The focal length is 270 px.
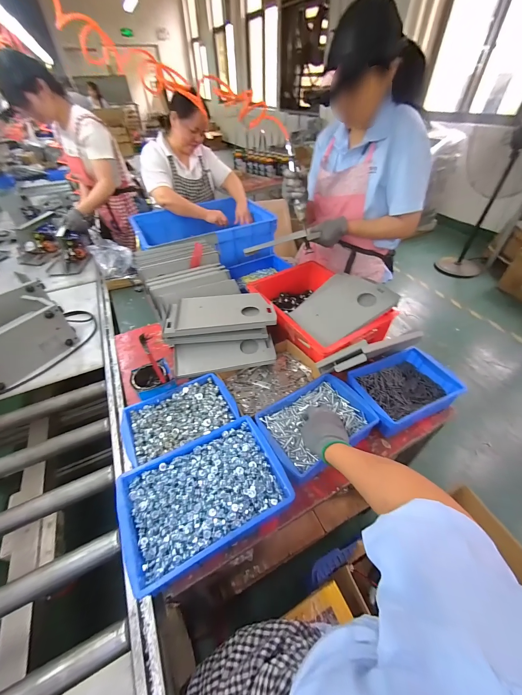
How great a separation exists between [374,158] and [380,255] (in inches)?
12.51

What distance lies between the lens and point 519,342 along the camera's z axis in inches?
74.13

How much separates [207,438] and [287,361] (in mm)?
338

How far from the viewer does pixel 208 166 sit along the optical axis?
1423 mm

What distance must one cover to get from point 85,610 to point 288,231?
7.094ft

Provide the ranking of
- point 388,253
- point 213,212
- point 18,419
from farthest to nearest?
point 213,212 → point 388,253 → point 18,419

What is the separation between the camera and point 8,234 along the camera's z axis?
1.58m

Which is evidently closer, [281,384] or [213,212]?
[281,384]

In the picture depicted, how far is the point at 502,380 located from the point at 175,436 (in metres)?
2.12

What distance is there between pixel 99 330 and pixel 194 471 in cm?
73.1

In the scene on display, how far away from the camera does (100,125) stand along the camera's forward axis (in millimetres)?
1320

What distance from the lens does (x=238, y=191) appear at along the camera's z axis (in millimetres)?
1367

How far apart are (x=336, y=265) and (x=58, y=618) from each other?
1.65 metres

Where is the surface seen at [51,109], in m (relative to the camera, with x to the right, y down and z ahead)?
(-0.969, -1.104, 1.244)

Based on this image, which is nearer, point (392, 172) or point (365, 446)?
point (365, 446)

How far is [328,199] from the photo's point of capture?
3.027 feet

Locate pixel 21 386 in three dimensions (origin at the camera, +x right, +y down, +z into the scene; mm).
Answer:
(-749, 122, 841)

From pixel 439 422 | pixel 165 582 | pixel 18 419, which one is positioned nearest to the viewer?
pixel 165 582

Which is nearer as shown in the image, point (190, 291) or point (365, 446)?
point (365, 446)

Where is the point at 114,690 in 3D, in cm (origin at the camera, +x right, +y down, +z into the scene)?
(-22.2, 52.0, 40.8)

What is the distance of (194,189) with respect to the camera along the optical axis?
4.526ft

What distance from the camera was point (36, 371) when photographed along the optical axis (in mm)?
866

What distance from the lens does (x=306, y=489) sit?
1.945ft
